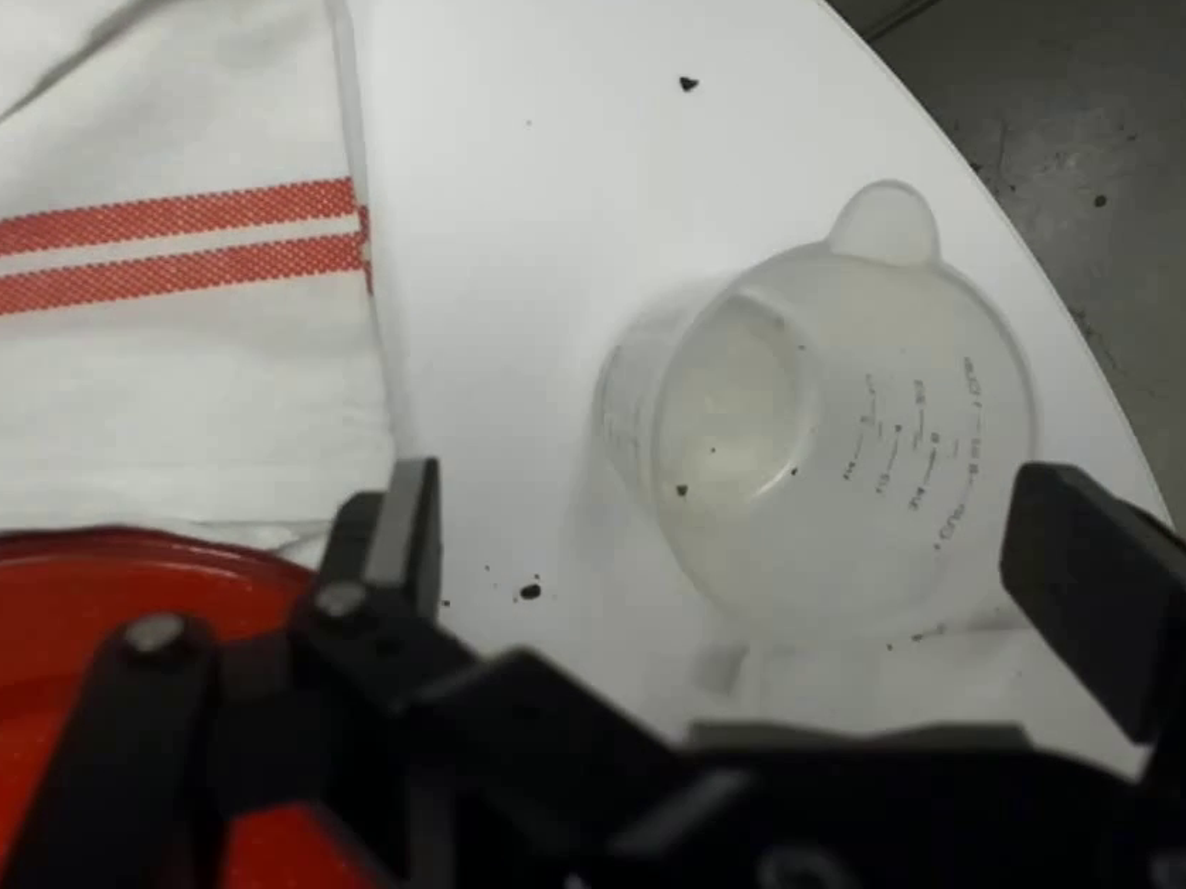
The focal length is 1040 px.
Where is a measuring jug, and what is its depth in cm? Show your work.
Location: (815, 405)
Endpoints: (742, 273), (938, 632)
Size in the image = √((938 - 742)² + (632 - 273)²) = 409 px
True size ≈ 11.5 cm
Distance = focal length × true size / size in the image = 1040 × 11.5 / 409 = 29.2 cm
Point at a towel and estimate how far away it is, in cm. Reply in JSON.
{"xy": [30, 119], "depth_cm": 25.5}
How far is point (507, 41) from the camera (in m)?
0.279
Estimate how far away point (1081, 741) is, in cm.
28.6
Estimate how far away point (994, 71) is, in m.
1.079
